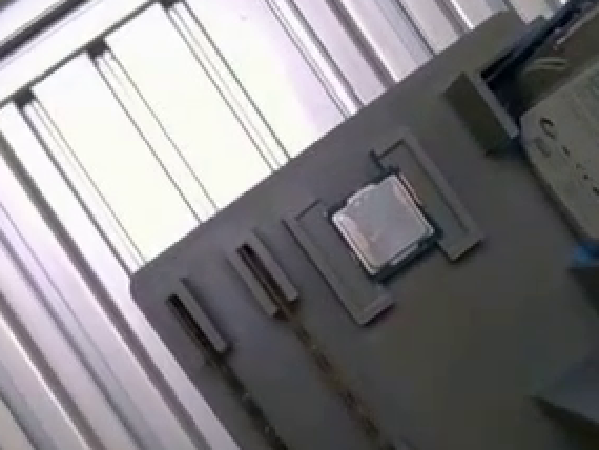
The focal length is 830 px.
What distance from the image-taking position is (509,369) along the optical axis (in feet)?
1.17

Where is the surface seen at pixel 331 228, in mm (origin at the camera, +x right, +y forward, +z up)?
(13, 351, -2)

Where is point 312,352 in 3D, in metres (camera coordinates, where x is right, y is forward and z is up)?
(0.005, 0.355, -0.055)

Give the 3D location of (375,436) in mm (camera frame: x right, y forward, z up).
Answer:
(32, 353, -91)

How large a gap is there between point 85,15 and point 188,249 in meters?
0.11

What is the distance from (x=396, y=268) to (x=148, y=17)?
15.4 cm

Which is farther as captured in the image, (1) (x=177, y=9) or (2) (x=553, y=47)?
(1) (x=177, y=9)

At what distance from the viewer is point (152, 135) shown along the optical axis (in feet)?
1.21

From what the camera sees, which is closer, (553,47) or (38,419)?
(553,47)

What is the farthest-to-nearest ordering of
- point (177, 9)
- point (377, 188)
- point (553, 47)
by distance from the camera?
1. point (177, 9)
2. point (377, 188)
3. point (553, 47)

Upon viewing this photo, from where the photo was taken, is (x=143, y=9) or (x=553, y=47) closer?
(x=553, y=47)

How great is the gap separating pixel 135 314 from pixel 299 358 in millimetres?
75

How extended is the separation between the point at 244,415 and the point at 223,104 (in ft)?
0.45

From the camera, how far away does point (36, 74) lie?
0.37 m

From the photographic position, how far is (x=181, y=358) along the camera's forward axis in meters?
0.35

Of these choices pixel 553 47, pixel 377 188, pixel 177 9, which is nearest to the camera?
pixel 553 47

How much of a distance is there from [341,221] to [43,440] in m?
0.16

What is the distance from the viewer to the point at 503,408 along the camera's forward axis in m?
0.36

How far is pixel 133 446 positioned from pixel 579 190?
0.21m

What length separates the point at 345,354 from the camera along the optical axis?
0.35 metres

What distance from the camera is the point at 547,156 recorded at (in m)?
0.34

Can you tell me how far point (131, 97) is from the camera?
37.0 centimetres

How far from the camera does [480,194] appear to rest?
36.3cm
